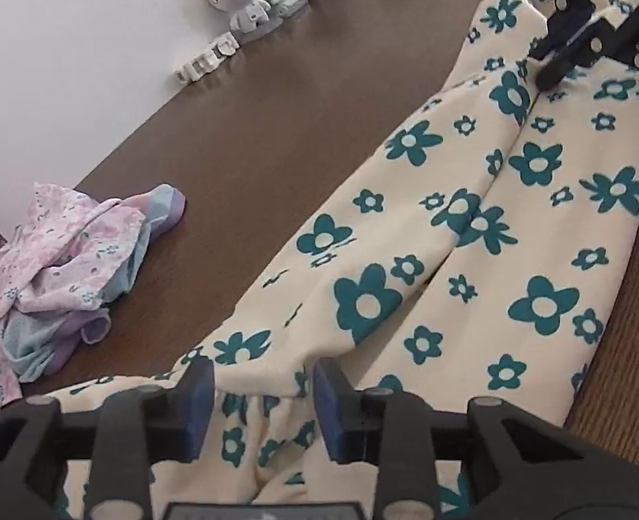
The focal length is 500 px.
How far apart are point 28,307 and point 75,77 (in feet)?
1.391

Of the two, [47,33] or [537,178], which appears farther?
[47,33]

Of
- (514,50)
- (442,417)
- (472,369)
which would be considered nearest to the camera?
(442,417)

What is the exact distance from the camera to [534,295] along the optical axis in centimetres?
18.1

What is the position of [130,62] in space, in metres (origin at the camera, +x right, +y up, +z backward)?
(-0.270, 0.290, -0.647)

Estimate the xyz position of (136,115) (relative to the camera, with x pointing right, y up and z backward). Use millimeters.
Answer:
(-264, 212, -670)

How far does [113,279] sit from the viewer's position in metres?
0.327

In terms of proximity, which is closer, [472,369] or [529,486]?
[529,486]

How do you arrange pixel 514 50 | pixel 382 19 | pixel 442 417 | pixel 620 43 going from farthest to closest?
pixel 382 19
pixel 514 50
pixel 620 43
pixel 442 417

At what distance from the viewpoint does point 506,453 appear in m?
0.076

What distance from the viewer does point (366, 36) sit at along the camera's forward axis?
51.0 cm

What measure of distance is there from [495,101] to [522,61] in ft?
0.154

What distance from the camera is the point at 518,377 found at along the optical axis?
158 mm

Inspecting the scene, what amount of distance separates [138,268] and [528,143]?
0.931 feet

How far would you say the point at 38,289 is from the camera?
1.103 ft

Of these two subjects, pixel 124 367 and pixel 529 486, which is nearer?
pixel 529 486

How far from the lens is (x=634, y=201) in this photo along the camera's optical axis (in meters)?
0.188

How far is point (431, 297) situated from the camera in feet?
0.649

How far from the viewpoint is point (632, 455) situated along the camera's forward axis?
0.432 feet

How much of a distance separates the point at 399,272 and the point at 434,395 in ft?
0.191

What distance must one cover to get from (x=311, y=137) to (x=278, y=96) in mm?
129

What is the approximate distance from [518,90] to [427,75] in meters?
0.131

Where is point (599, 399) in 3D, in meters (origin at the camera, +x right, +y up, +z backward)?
(0.101, -0.049, -0.152)
